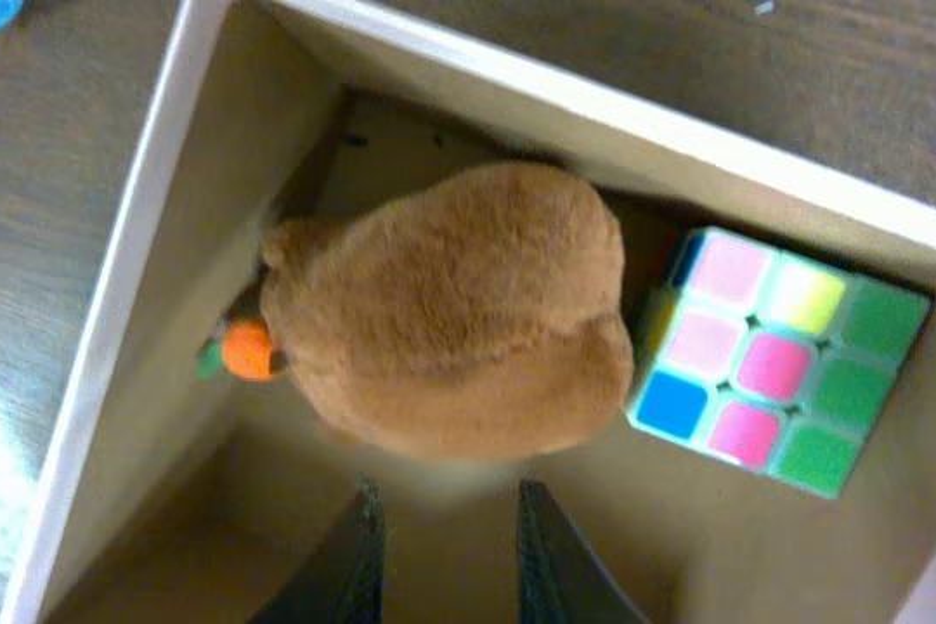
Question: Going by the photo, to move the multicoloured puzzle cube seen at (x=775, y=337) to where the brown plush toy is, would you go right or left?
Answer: left

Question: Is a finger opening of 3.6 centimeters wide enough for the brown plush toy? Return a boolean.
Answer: false

